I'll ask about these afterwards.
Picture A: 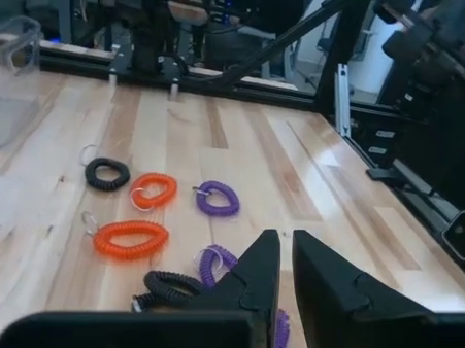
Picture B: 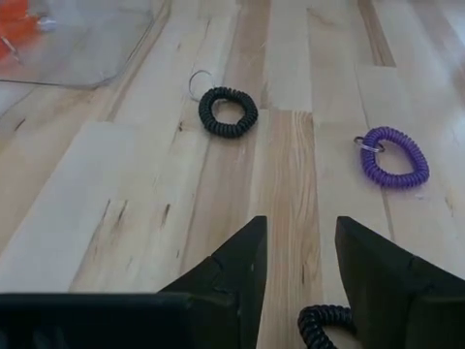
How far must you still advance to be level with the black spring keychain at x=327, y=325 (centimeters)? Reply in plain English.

About 2.2 cm.

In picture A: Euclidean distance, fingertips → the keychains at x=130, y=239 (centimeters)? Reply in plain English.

About 21.9 cm.

